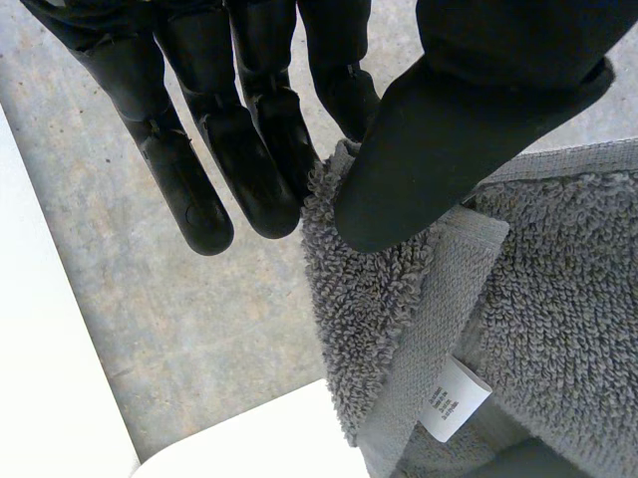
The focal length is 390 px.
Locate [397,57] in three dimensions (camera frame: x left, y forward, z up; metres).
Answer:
(-0.136, 0.687, 0.327)

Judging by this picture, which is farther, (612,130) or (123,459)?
(612,130)

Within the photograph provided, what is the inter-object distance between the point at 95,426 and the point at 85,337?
0.136 metres

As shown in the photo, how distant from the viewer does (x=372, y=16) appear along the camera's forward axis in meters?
0.689

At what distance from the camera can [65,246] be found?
2.051 feet

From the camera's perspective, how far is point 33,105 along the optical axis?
0.628 m

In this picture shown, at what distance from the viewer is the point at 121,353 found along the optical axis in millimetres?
625

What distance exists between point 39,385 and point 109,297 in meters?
0.182

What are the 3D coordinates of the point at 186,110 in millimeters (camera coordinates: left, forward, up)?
(222, 649, 221)

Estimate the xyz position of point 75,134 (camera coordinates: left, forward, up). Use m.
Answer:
(0.399, 0.633, 0.175)

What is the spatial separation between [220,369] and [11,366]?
0.281m

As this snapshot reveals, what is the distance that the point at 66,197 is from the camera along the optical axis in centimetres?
62.8

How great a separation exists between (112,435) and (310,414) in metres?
0.295

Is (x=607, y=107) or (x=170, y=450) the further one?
(x=607, y=107)

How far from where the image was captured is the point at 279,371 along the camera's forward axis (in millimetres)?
642

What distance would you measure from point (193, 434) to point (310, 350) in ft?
0.756

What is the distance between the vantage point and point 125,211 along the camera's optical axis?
635mm

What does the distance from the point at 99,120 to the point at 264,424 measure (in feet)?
1.794

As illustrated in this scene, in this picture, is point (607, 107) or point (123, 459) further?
point (607, 107)

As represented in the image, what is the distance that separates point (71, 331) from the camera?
57.0 centimetres

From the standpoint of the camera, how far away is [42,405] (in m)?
0.457
